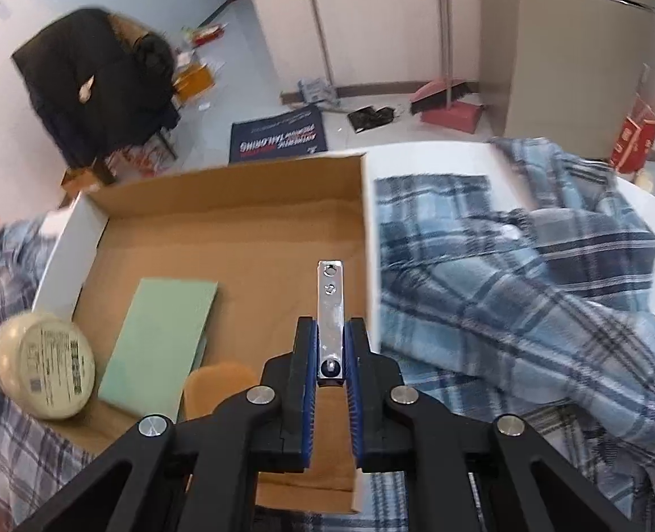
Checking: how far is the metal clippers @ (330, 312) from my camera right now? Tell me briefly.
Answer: Relative to the camera, the metal clippers @ (330, 312) sits at a depth of 13.0 cm.
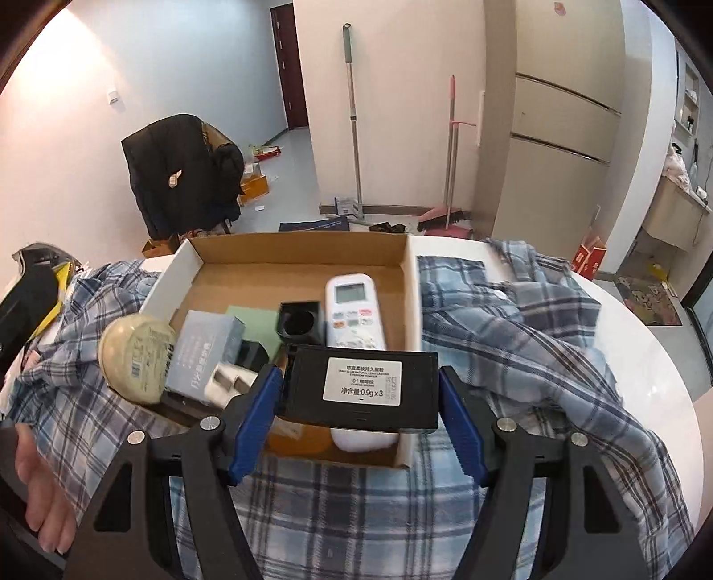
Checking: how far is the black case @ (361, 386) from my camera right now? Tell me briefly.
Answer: Relative to the camera, the black case @ (361, 386) sits at a depth of 10.8 cm.
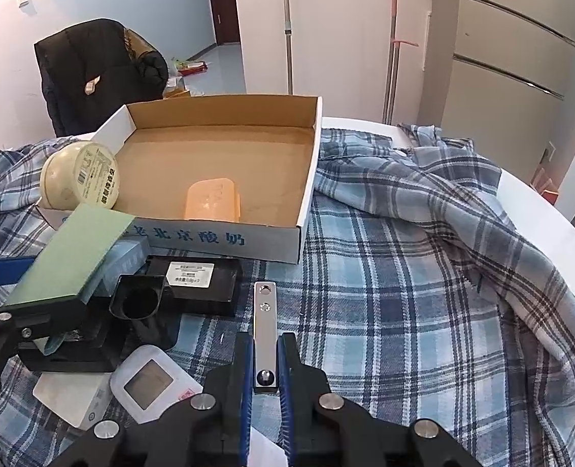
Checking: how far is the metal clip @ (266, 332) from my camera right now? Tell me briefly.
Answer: Relative to the camera, the metal clip @ (266, 332) sits at a depth of 12.5 cm.
